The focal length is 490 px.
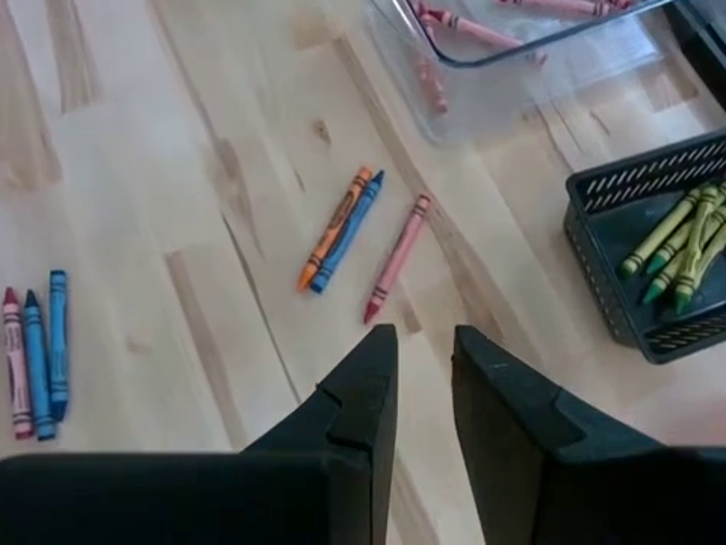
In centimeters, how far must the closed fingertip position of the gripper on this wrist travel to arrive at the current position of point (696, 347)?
21.0

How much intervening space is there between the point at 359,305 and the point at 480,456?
0.225 meters

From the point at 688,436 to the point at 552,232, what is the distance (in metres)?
0.148

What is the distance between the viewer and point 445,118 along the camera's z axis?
1.125ft

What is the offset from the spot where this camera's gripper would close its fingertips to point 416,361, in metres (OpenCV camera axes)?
(0.017, 0.036, 0.191)

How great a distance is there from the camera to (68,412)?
295 mm

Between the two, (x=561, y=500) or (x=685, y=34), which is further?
(x=685, y=34)

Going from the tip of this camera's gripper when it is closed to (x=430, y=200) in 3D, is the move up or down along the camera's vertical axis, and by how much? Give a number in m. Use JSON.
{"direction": "up", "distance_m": 0.065}

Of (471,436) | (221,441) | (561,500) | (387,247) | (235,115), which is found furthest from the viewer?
(235,115)

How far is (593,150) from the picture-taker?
0.336 meters

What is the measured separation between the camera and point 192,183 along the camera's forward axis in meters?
0.333

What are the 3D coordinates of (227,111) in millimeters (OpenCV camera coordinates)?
(-94, -113, 348)

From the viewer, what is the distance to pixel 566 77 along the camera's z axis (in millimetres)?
351

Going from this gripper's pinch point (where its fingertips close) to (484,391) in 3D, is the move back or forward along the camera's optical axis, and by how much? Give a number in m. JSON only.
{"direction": "back", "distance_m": 0.027}

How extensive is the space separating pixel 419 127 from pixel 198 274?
178 millimetres

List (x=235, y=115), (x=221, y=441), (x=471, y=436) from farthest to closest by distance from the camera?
(x=235, y=115) → (x=221, y=441) → (x=471, y=436)

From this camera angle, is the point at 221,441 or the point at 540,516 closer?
the point at 540,516

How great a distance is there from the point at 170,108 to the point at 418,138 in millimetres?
175

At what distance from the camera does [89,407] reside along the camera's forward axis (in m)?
0.295

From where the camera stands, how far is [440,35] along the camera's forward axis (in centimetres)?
35.8

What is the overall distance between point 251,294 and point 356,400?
25.0cm

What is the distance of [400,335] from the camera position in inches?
11.96

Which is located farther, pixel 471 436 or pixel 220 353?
pixel 220 353

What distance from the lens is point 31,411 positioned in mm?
291

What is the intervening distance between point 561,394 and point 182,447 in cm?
26.7

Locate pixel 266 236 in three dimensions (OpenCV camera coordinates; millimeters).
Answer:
(-62, -23, 322)

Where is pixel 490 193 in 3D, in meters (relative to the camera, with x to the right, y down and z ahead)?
(0.087, -0.054, 0.328)
